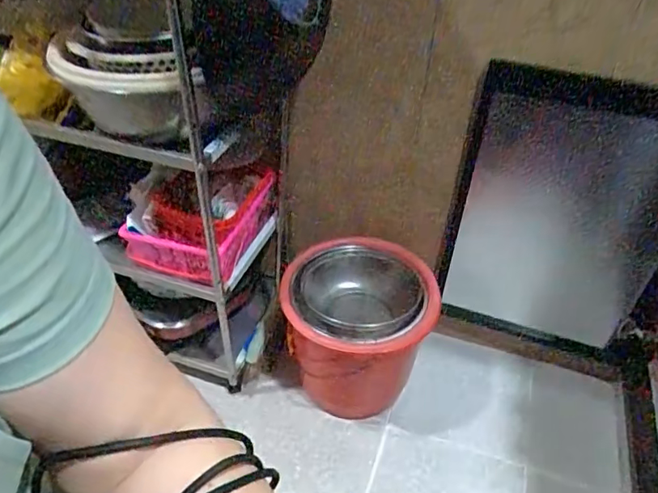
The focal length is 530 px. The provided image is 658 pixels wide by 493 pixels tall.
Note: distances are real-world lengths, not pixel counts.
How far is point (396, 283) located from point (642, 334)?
1.799 ft

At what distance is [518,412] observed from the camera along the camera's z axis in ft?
3.98

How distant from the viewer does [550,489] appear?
1061 millimetres

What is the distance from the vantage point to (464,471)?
111.9cm

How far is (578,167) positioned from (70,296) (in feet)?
3.28

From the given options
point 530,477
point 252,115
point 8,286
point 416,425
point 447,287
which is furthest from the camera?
point 447,287

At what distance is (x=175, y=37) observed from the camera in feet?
2.34

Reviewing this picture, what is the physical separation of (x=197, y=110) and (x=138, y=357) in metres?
0.52

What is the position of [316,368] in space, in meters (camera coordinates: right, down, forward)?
(-0.028, 0.281, 1.212)

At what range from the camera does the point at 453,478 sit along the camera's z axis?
3.649 feet

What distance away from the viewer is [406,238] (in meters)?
1.23

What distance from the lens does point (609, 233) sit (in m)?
1.12

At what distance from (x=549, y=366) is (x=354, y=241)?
22.51 inches

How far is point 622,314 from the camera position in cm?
117.9

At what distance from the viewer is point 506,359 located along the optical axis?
4.303ft

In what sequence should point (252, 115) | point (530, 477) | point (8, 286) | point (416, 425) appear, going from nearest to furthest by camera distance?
1. point (8, 286)
2. point (252, 115)
3. point (530, 477)
4. point (416, 425)

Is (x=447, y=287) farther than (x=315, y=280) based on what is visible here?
Yes

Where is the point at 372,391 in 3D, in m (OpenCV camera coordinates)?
(0.099, 0.330, 1.194)

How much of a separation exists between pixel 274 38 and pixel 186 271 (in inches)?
19.98

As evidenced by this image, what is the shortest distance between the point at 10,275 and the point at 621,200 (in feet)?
3.61

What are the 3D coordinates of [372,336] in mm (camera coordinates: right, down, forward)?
(82, 170, 991)

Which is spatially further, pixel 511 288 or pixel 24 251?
pixel 511 288

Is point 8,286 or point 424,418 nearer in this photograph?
point 8,286
